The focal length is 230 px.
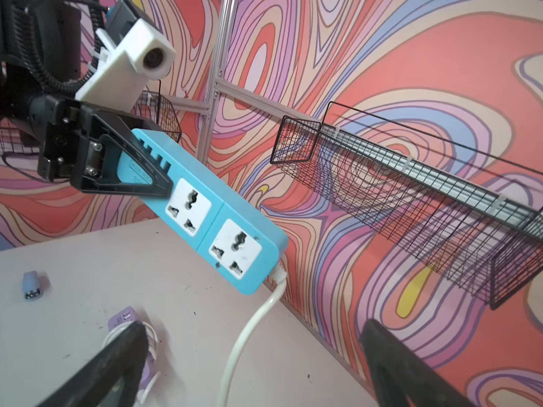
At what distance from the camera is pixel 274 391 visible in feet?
1.527

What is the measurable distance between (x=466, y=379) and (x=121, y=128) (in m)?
0.686

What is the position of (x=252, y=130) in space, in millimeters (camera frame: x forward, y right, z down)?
(721, -64, -216)

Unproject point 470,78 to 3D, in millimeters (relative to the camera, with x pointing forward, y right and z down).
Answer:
(421, 338, -200)

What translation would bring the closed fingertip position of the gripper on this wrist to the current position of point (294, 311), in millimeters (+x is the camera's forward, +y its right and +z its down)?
(564, 69, 238)

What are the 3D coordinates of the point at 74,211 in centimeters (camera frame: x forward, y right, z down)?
(62.3, -58.2, 2.3)

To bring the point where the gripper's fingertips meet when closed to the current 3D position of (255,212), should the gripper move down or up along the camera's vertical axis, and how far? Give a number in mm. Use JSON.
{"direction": "up", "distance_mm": 44}

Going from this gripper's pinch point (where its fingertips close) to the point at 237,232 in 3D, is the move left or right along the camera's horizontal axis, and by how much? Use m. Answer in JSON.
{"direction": "left", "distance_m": 0.019}

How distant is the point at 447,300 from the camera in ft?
1.568

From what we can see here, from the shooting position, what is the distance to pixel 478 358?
457mm

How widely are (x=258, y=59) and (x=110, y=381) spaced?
74.5cm

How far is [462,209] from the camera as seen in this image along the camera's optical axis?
439mm

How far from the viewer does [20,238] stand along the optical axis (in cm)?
55.3

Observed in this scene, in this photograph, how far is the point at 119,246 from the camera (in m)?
0.623

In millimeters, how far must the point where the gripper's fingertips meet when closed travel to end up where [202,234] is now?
102

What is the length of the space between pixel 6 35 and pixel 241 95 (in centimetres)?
55.9

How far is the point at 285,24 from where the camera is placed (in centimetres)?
60.3

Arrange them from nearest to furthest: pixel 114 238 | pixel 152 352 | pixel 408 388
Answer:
pixel 408 388 → pixel 152 352 → pixel 114 238

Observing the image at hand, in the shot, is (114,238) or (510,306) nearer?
(510,306)

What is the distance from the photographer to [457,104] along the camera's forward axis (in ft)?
1.431

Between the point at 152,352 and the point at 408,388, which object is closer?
the point at 408,388

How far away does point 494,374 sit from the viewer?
0.447 m

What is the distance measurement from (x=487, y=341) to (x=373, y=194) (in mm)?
310

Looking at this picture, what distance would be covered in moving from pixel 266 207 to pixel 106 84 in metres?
0.571

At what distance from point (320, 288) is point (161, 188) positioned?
1.877 ft

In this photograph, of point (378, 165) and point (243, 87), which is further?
point (243, 87)

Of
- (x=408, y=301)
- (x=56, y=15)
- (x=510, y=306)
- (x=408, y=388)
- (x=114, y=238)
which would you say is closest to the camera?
(x=408, y=388)
